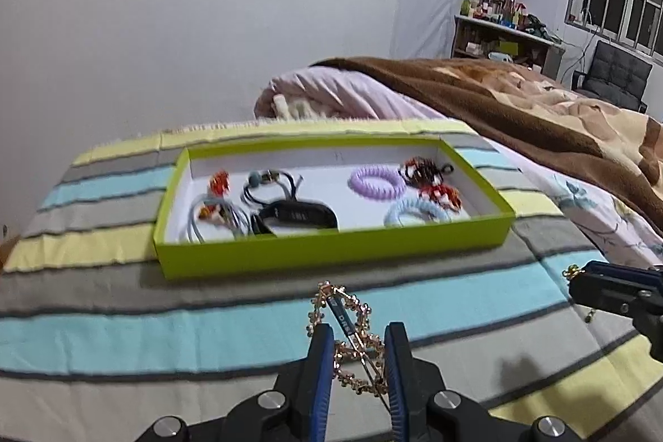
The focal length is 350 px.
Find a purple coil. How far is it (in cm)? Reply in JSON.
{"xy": [360, 186], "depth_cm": 31.7}
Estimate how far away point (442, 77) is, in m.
0.729
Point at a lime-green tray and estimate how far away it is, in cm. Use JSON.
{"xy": [251, 254], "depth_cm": 21.8}
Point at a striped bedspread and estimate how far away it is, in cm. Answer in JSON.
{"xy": [86, 348], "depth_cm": 16.2}
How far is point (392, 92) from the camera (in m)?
0.618
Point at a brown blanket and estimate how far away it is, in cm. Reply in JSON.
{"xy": [538, 120], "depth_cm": 64.6}
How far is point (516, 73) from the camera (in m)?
1.233
